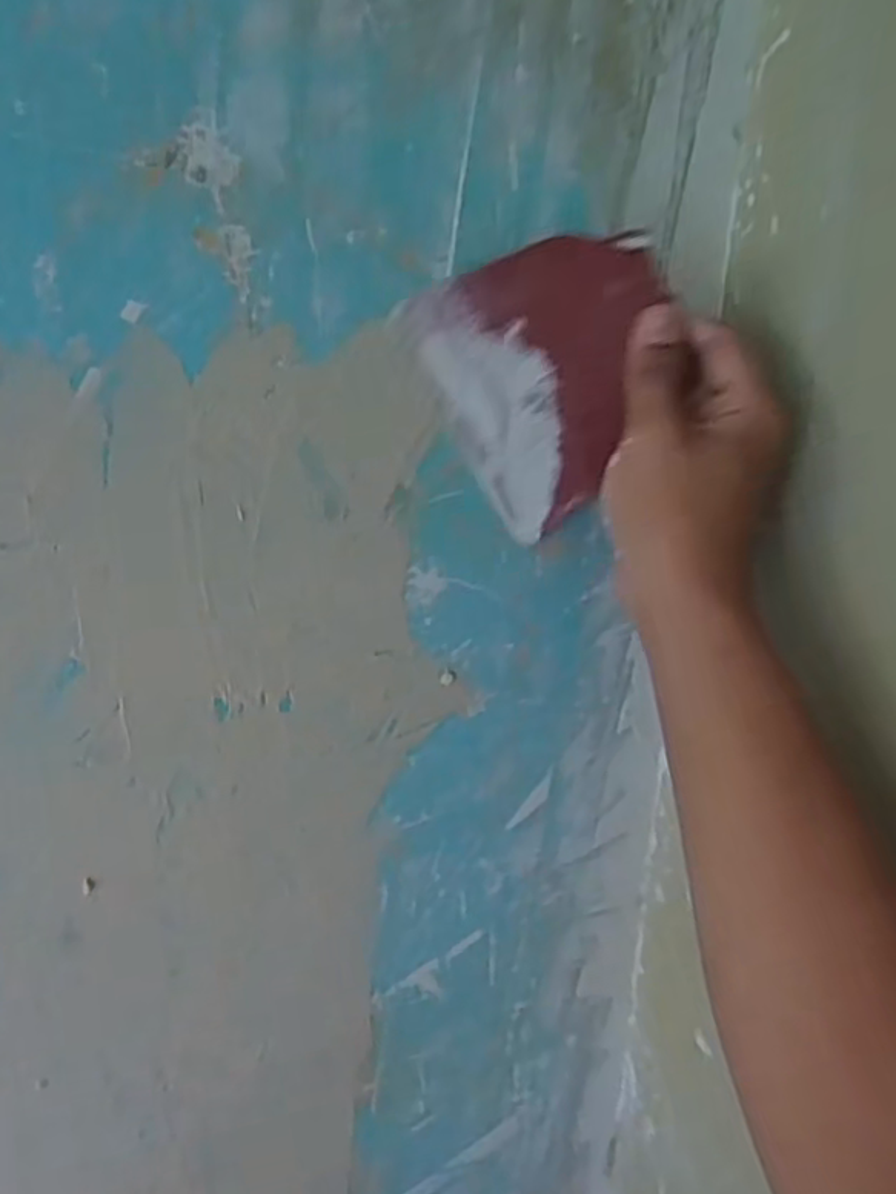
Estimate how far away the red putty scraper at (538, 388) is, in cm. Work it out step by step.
Opposite edges: (487, 262), (593, 499)
True size ≈ 11.2 cm
Size in pixels = √((593 − 487)² + (499 − 262)²) = 260 px
Focal length ≈ 890 px
Depth = focal length × true size ÷ size in pixels = 890 × 11.2 ÷ 260 = 38.3 cm
